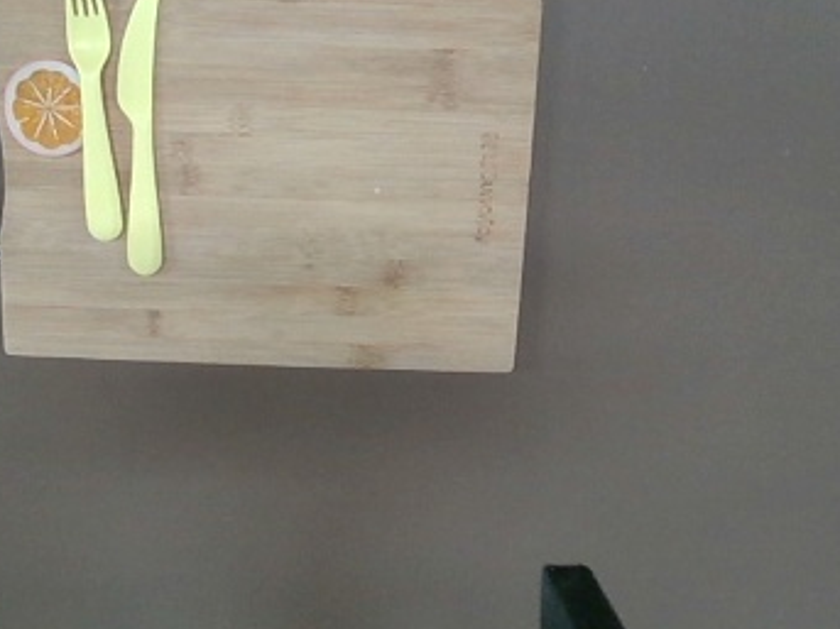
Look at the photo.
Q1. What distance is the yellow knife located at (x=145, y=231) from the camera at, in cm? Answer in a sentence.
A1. From where the picture was taken, the yellow knife located at (x=145, y=231) is about 59.1 cm away.

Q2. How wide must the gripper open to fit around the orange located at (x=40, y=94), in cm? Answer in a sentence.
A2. In reality, the orange located at (x=40, y=94) is 4.6 cm wide.

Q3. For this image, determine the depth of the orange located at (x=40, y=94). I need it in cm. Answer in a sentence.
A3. Measured from the camera, the orange located at (x=40, y=94) is 57.4 cm away.

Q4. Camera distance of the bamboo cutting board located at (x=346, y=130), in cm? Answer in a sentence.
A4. Seen from the camera, the bamboo cutting board located at (x=346, y=130) lies at a depth of 58.0 cm.

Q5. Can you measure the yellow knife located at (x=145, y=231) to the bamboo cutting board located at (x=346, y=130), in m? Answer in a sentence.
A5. The estimated distance from the bamboo cutting board located at (x=346, y=130) to the yellow knife located at (x=145, y=231) is 0.139 m.

